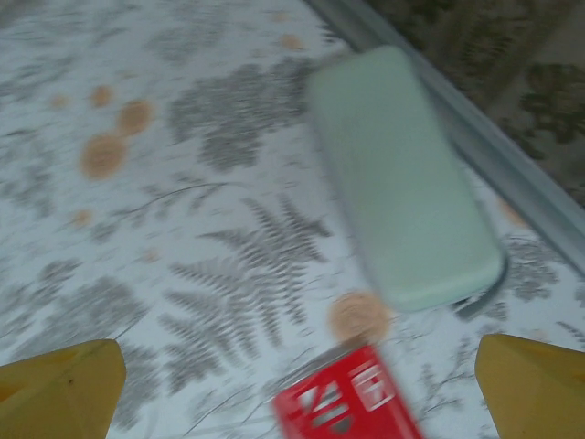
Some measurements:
camera depth of the spot at x=433, y=57: 0.311 m
the spot at x=561, y=373/the spot at x=218, y=303 closer to camera: the spot at x=561, y=373
camera depth of the spot at x=144, y=369: 0.250 m
the spot at x=560, y=83 distance from lens: 0.231 m
the spot at x=203, y=264 depth value: 0.262 m
